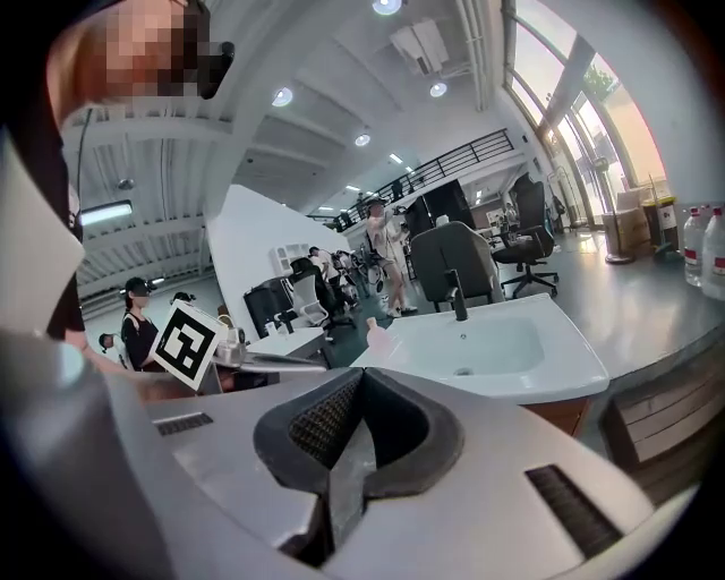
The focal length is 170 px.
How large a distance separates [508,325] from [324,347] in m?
0.991

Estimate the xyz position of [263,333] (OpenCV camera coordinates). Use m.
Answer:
(-1.526, 0.756, 2.358)

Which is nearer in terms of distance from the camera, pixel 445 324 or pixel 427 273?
pixel 445 324

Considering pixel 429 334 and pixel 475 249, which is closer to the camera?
pixel 429 334

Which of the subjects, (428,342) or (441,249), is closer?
(428,342)

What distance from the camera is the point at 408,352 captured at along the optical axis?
54.1cm

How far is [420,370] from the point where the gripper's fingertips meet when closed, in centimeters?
48.8

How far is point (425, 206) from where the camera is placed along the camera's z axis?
4.850 ft

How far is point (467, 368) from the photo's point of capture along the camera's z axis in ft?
1.431

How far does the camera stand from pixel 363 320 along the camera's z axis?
2.764m

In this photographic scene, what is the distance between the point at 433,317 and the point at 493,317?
227 millimetres

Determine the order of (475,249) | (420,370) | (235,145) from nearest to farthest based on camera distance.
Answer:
(420,370), (475,249), (235,145)

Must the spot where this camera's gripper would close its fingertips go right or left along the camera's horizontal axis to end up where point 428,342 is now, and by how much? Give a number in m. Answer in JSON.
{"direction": "right", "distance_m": 0.233}

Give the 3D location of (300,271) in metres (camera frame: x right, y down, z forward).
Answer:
(-0.810, -0.171, 2.153)

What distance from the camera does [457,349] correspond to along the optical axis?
0.488 meters

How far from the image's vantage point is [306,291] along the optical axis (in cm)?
209.1

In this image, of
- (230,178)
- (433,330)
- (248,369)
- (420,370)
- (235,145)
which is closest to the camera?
(248,369)

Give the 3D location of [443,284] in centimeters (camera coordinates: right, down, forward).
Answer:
(46.0, 0.3, 92.3)

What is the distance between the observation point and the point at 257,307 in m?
2.311

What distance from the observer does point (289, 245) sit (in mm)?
3970

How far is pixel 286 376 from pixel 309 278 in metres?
2.017

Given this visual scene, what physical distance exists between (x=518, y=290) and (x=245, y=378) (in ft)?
6.577

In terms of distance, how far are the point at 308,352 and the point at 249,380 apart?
35.79 inches

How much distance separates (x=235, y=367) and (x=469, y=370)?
55.6 centimetres

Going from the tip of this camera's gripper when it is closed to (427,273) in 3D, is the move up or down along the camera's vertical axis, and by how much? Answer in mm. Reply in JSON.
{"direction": "up", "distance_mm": 116}

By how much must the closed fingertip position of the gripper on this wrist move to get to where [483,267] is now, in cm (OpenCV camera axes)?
(62.0, -13.7, 66.1)

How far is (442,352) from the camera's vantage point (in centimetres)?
50.6
